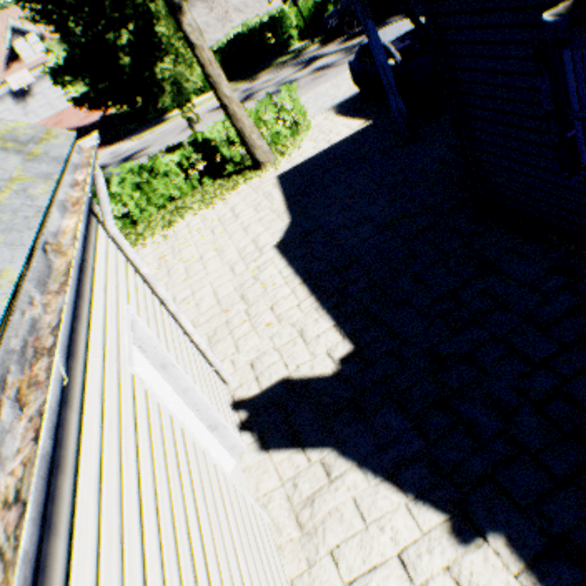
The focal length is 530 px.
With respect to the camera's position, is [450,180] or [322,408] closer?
[322,408]

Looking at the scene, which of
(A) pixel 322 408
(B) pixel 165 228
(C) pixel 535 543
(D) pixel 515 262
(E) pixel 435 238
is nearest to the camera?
(C) pixel 535 543

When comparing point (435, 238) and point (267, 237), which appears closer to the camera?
point (435, 238)

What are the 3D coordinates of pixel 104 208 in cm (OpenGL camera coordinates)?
(-200, 90, -627)

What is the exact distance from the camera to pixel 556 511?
12.9 feet

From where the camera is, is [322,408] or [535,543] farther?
[322,408]

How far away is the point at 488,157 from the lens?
7.29m

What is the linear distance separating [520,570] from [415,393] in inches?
87.8

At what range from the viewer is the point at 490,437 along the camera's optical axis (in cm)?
479

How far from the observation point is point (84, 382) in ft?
11.1

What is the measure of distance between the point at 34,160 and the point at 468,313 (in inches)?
188

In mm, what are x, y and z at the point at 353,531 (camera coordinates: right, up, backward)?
(578, -2189, -4729)

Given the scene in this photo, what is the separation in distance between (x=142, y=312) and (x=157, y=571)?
132 inches

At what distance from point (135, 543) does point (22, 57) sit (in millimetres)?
52374

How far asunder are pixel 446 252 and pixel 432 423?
10.4 ft

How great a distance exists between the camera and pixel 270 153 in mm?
15013

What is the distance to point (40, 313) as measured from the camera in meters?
2.79

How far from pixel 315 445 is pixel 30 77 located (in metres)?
49.6

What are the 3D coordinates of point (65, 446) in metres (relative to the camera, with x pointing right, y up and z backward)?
(-1.06, -0.75, -2.71)

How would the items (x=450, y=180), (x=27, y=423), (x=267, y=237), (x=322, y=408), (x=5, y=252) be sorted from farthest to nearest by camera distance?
(x=267, y=237) > (x=450, y=180) > (x=322, y=408) > (x=5, y=252) > (x=27, y=423)

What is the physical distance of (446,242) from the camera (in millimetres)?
7850

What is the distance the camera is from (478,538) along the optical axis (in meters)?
4.09

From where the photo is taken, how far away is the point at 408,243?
8335 millimetres
